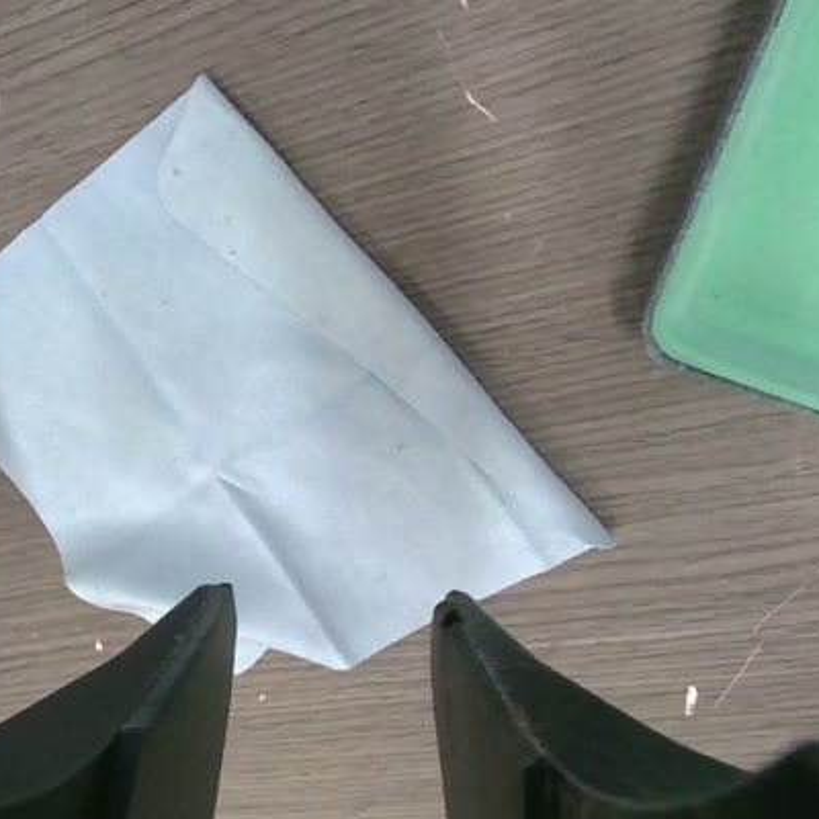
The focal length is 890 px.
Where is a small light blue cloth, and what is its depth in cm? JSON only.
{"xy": [230, 414], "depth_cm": 21.6}
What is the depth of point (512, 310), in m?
0.192
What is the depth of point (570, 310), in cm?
18.9
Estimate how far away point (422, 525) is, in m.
0.215
